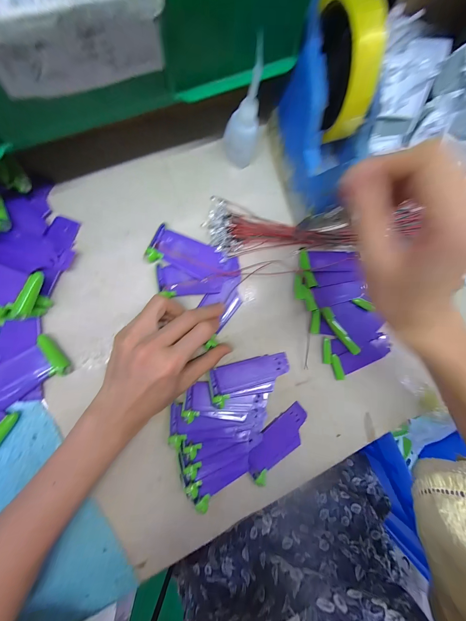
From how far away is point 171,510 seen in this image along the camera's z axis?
0.239 meters

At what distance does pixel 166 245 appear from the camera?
0.803 feet

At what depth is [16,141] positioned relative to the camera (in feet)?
0.558

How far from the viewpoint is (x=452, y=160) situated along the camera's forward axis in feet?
0.372

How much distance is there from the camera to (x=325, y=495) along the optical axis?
1.103 feet

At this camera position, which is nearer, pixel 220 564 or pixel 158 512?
pixel 158 512

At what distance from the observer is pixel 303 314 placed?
0.273 metres

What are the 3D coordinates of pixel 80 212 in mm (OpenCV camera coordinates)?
(-157, -101, 238)

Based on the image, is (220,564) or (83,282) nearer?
(83,282)

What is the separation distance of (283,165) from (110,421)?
31.1cm

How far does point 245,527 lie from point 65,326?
32.9 cm

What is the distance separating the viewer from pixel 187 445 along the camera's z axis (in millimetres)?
231

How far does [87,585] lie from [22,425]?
6.50 inches

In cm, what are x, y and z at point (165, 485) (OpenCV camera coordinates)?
(-7.0, 18.1, 23.9)

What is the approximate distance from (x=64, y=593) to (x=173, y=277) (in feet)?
1.044

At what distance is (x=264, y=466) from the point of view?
252 mm

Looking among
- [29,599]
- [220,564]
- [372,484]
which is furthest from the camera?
[372,484]

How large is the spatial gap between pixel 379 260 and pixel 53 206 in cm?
29.6

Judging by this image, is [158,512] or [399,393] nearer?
[158,512]

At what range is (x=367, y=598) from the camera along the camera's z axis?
0.183 meters

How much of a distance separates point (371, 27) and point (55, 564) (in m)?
0.516

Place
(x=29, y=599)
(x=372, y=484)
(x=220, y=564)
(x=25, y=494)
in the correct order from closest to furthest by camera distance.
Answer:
(x=25, y=494) → (x=29, y=599) → (x=220, y=564) → (x=372, y=484)

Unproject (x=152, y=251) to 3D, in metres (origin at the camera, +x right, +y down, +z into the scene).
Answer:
(-0.083, -0.061, 0.239)
